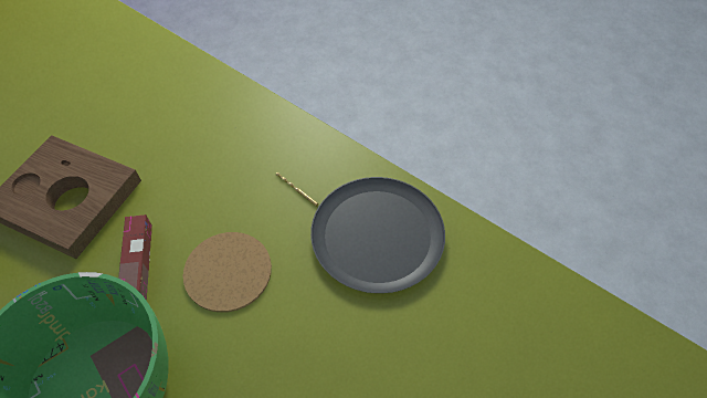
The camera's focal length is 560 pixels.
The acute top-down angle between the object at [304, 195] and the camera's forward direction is 48°.
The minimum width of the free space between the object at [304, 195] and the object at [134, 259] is 14 centimeters.
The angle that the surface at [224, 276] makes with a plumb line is 90°.
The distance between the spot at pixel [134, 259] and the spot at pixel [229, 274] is 9 centimeters.
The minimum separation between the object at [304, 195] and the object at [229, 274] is 7 centimeters.
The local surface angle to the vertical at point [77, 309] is 12°.
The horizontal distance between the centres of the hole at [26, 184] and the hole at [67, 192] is 5 centimeters.
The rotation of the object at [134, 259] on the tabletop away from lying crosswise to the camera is 82°.
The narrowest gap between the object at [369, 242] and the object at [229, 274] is 4 centimeters.
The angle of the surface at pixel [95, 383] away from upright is 90°.
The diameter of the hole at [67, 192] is 4 centimeters.
